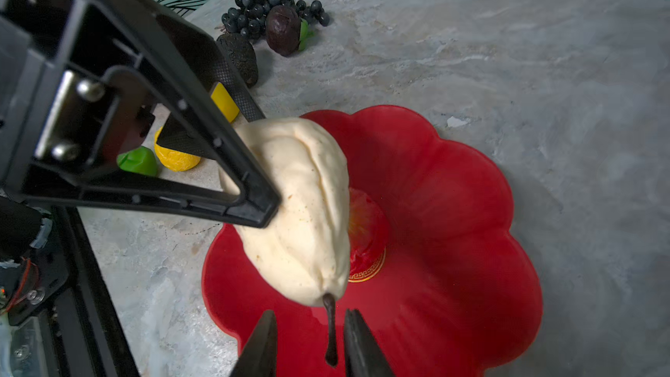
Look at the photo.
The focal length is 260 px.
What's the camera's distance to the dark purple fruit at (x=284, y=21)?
37.4 centimeters.
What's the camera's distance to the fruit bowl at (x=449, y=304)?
20.5 centimeters.
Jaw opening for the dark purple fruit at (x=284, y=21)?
5.0 centimeters.
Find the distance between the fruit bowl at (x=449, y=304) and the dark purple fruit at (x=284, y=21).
37.4 centimeters.
